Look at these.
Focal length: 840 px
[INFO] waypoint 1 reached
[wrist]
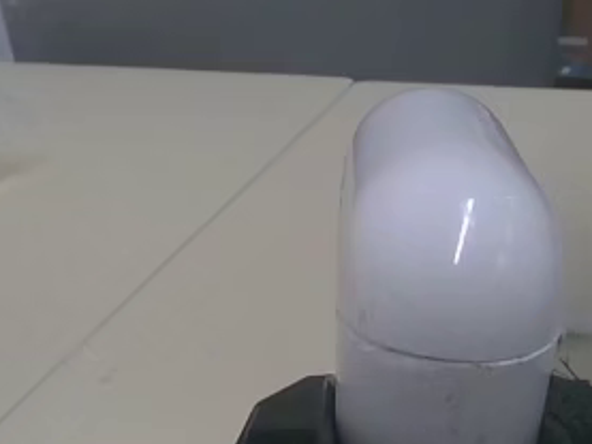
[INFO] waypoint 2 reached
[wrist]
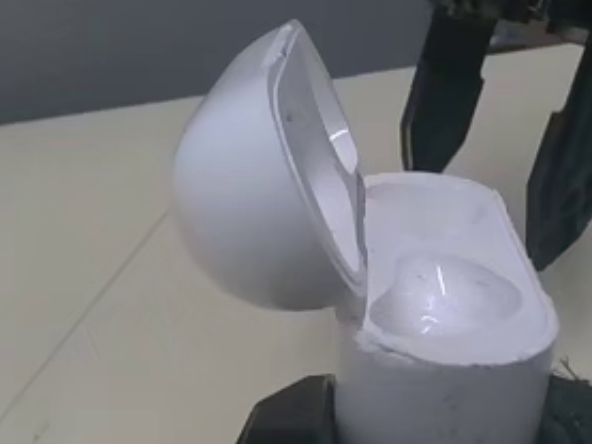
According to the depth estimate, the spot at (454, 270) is 83 millimeters from the camera.
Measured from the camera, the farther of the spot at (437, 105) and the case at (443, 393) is the spot at (437, 105).
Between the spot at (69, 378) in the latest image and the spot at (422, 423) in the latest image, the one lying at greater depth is the spot at (69, 378) in the latest image.
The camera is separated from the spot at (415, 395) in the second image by 73 millimeters.
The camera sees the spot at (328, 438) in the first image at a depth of 74 millimeters.
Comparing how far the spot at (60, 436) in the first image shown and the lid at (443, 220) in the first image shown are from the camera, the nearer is the lid at (443, 220) in the first image shown.
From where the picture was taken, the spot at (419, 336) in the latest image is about 75 millimeters away.
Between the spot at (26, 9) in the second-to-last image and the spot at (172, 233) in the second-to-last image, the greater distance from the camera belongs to the spot at (26, 9) in the second-to-last image.
